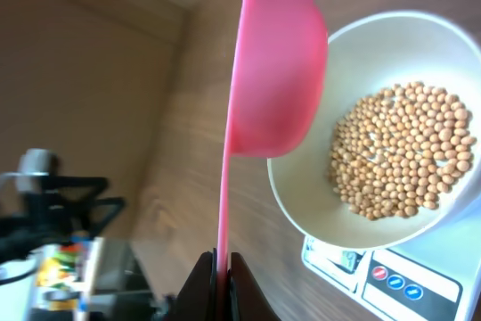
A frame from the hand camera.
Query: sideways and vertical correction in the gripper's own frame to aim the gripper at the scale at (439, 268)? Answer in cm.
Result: You'd move 16.1 cm right and 9.1 cm down.
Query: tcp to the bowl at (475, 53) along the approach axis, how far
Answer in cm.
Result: The bowl at (475, 53) is 8.6 cm ahead.
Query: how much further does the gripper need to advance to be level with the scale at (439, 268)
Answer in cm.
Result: Roughly 9.0 cm.
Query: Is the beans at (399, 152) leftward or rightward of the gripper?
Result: Confirmed: right.
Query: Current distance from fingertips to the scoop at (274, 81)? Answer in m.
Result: Close to 0.069 m.
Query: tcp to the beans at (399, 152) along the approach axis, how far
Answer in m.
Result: Around 0.138 m forward.
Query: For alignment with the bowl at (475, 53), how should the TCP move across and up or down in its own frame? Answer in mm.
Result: Move 129 mm right and 60 mm up.
